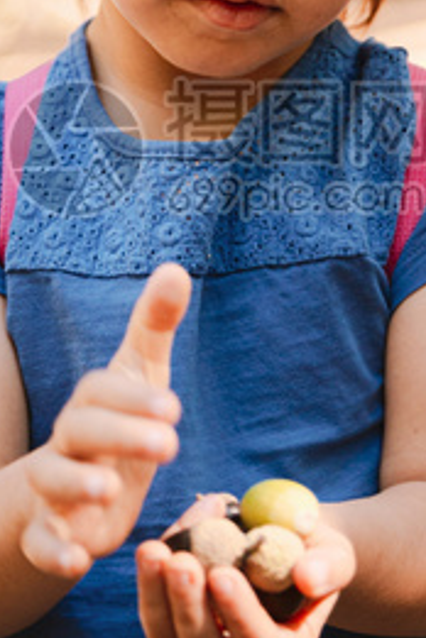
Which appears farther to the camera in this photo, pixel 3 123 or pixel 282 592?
pixel 3 123

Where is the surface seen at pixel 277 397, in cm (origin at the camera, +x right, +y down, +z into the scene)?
(6, 7, 150)

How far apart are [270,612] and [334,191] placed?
431 mm

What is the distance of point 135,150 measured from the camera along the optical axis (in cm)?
156

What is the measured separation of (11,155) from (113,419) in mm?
482

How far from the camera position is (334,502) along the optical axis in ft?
4.86

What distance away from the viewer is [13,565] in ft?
4.47

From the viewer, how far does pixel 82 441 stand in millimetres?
1168

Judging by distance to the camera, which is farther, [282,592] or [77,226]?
[77,226]

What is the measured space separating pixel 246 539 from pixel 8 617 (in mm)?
258

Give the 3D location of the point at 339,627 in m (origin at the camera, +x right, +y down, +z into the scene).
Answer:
(0.11, 0.27, 1.46)

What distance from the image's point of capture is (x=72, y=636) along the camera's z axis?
1.51m

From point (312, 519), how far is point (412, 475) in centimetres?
21

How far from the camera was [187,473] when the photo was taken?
4.87 ft

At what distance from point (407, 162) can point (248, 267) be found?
19 cm

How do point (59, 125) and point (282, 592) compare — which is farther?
point (59, 125)

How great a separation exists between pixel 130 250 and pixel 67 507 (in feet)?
1.18

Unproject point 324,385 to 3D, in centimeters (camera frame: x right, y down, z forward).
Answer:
(10, 6, 150)

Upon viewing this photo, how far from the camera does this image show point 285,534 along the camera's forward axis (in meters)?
1.28

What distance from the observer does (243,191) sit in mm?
1534

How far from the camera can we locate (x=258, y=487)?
4.51ft
